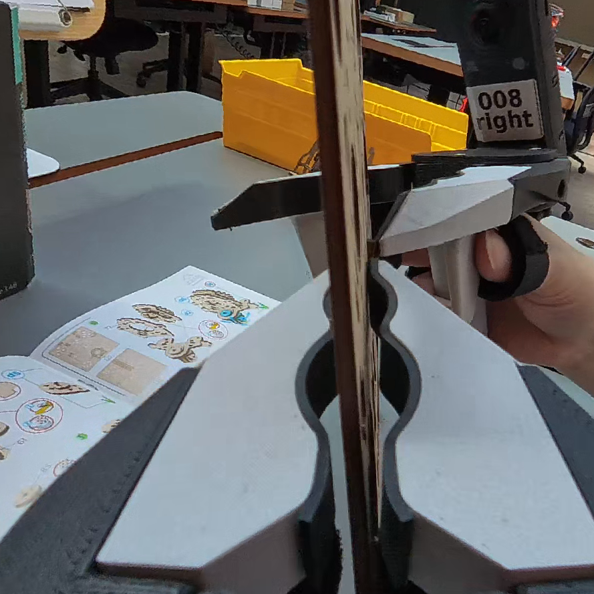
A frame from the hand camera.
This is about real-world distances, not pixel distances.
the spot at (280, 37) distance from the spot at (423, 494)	173.8 in
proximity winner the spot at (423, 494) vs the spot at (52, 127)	The spot at (423, 494)
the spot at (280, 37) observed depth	159.2 in
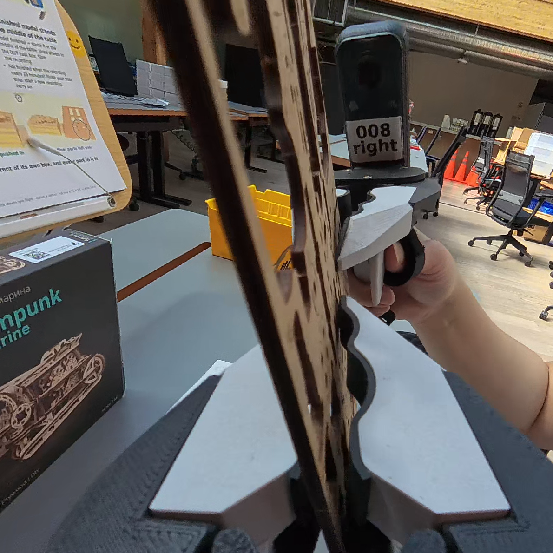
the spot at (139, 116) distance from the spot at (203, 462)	119.3 in
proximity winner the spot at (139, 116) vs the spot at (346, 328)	The spot at (346, 328)
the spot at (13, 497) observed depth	11.7 in
